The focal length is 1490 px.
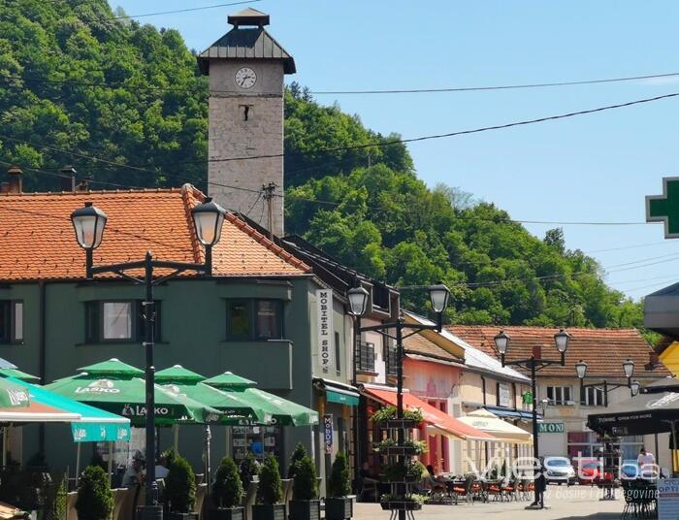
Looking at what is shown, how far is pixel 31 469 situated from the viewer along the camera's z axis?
25969mm

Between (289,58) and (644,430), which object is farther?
(289,58)

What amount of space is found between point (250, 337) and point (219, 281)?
162 cm

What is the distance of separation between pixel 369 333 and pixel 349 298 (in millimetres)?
20084

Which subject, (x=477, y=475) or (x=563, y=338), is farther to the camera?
(x=477, y=475)

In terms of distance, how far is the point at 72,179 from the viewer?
47438 mm

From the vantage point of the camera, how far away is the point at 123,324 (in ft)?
125

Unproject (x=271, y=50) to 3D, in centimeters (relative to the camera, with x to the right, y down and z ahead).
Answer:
(-304, -928, 6638)

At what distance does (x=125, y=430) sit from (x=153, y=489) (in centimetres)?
373

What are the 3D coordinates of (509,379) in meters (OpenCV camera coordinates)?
(8.44, 5.94, 74.06)

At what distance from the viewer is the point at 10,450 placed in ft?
118

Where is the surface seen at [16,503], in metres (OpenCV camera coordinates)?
(-4.55, 3.42, 21.02)

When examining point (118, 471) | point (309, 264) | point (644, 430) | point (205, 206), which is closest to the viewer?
point (205, 206)

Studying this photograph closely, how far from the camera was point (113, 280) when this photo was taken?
1487 inches

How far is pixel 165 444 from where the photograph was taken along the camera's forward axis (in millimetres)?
38562

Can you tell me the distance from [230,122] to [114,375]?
133ft

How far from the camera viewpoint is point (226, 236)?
132 ft

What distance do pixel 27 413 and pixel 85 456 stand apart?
17582mm

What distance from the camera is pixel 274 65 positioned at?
218 ft

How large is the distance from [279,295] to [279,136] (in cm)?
2837

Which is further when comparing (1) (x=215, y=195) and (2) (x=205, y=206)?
(1) (x=215, y=195)

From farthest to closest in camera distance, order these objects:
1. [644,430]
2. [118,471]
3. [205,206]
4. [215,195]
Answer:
1. [215,195]
2. [118,471]
3. [644,430]
4. [205,206]

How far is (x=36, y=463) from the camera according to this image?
32094 millimetres
